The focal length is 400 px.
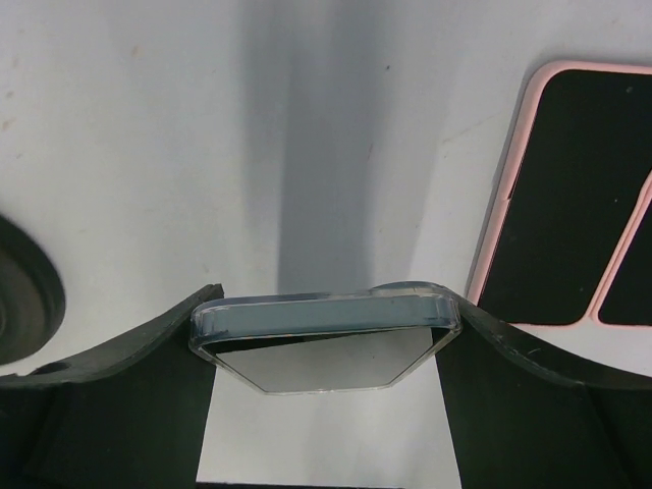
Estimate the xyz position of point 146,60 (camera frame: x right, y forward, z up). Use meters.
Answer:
(-0.087, 0.185, 0.088)

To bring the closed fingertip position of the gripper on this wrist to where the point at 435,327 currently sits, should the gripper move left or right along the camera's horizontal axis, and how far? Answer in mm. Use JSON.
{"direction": "right", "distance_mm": 29}

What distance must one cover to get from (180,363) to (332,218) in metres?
0.138

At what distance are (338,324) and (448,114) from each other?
0.143 meters

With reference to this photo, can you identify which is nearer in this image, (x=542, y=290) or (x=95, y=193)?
(x=95, y=193)

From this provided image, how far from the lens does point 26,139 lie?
7.91 inches

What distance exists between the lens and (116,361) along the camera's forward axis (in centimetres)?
7.8

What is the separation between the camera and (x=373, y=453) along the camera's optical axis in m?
0.326

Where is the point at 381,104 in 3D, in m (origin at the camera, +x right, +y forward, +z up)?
(0.025, 0.197, 0.071)

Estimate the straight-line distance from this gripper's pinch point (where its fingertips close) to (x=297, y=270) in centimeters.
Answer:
9.3

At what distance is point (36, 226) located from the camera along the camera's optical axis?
0.731ft

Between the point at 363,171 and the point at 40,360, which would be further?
the point at 40,360

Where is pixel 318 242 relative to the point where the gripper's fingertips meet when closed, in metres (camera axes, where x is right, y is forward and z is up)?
(-0.006, 0.082, 0.019)

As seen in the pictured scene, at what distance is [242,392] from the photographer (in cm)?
28.9

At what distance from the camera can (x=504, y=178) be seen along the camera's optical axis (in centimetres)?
20.9

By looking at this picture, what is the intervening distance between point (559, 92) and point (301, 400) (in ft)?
0.827

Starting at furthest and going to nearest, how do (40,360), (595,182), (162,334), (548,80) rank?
(40,360) → (595,182) → (548,80) → (162,334)

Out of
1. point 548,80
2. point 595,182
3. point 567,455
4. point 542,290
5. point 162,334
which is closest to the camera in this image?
point 567,455

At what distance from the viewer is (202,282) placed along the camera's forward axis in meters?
0.243

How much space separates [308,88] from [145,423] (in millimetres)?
162

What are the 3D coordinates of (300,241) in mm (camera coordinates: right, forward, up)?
(-18, 231, 3)

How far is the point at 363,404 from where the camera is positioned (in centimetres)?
29.8

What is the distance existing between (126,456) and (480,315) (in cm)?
9.0

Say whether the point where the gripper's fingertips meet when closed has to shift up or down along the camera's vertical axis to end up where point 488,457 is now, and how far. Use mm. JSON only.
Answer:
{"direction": "down", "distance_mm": 32}

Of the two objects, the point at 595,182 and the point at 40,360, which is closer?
the point at 595,182

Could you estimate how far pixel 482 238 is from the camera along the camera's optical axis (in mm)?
230

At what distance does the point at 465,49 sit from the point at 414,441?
284 mm
